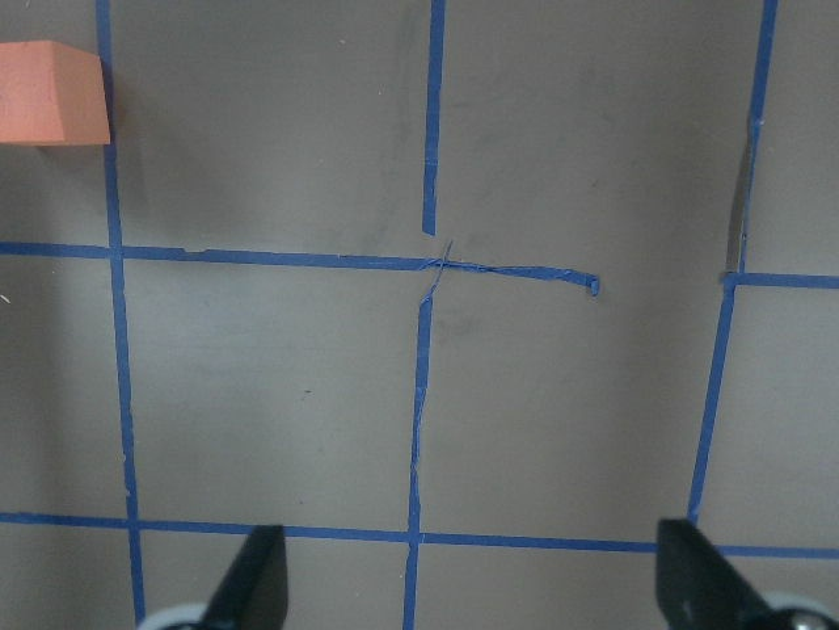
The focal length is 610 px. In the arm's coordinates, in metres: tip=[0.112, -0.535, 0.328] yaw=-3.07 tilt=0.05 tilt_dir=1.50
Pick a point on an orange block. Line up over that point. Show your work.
Orange block: at (50, 79)
Spot straight below the gripper: (443, 324)
Gap right in the picture ~ -0.254 m
Gap up in the picture ~ 0.181 m
Picture right, in the arm's axes = (cos(yaw), sin(yaw)) = (cos(-3.07), sin(-3.07)) = (-0.997, -0.072)
Picture up, in the arm's axes = (-sin(yaw), cos(yaw)) = (0.072, -0.997)
Move = gap right * picture right + gap up * picture up = -0.254 * (-0.997, -0.072) + 0.181 * (0.072, -0.997) = (0.266, -0.162) m
New position = tip + move = (0.112, -0.535) + (0.266, -0.162) = (0.378, -0.697) m
Length of the move = sqrt(0.266**2 + (-0.162)**2) = 0.311 m
Lined up already (within 0.02 m)? 0.311 >= 0.02, so no
